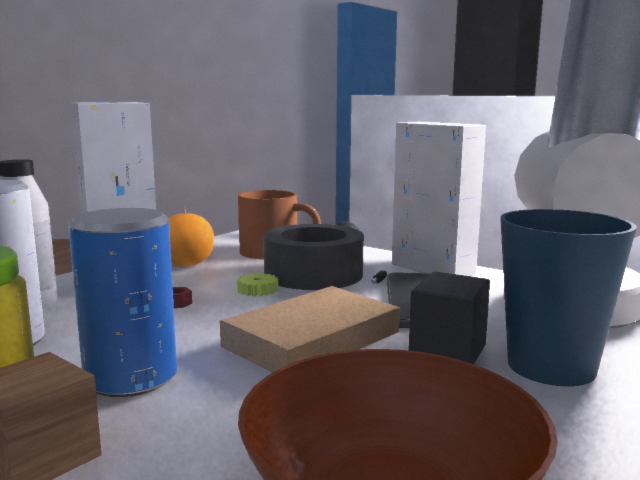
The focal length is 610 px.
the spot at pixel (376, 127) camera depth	44 inches
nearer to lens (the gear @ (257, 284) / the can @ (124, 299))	the can
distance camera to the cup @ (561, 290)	16 inches
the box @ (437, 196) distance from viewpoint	27 inches
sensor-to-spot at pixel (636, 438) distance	15 inches
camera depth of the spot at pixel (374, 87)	102 inches
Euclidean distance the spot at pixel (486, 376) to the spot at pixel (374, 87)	92 inches
